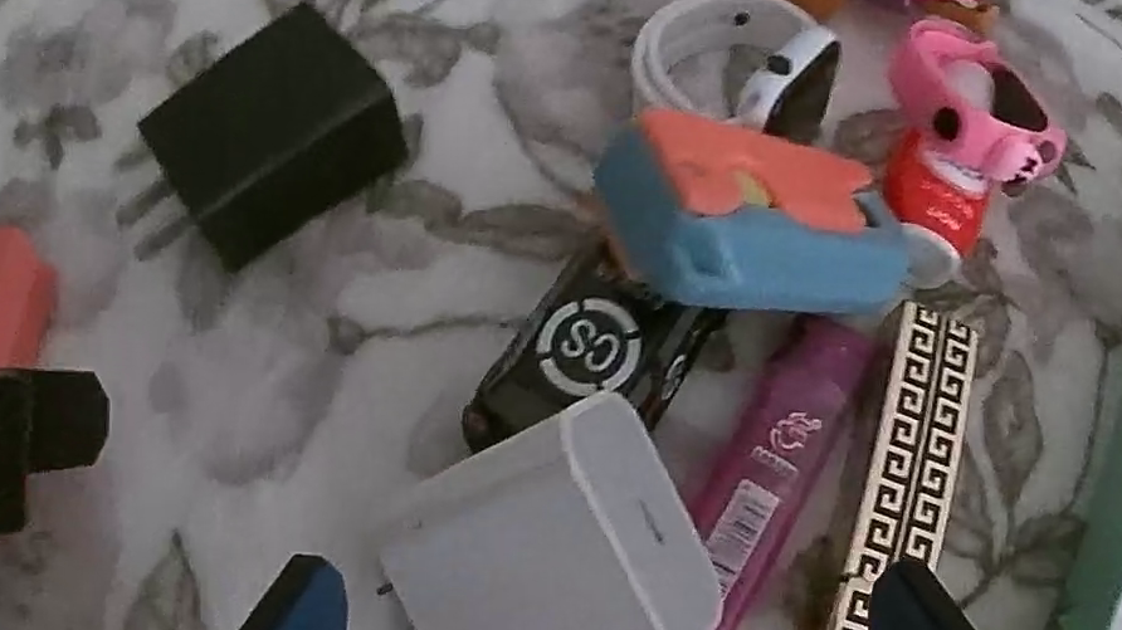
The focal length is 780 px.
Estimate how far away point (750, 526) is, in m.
0.143
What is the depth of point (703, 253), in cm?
12.7
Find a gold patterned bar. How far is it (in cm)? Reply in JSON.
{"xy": [916, 486], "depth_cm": 14.5}
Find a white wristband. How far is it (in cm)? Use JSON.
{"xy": [715, 45], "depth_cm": 20.5}
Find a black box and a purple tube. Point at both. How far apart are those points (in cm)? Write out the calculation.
Black box: at (589, 347), depth ≈ 13.8 cm
Purple tube: at (777, 460), depth ≈ 14.9 cm
Gap in the image plane ≈ 4.3 cm
Depth gap = 14.9 - 13.8 = 1.1 cm
Distance = √(gap in the image plane² + depth gap²) = √(4.3² + 1.1²) = 4.4 cm
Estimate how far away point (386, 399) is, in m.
0.157
